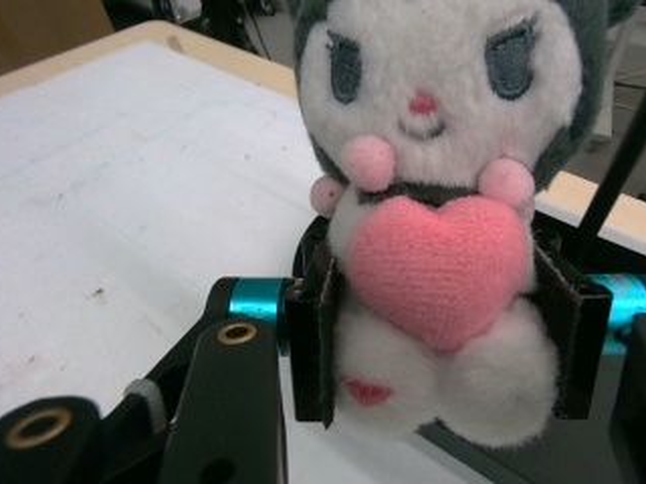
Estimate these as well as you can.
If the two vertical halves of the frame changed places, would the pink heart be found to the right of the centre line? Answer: no
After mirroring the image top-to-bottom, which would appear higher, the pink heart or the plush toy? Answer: the pink heart
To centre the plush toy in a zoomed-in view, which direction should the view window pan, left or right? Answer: right
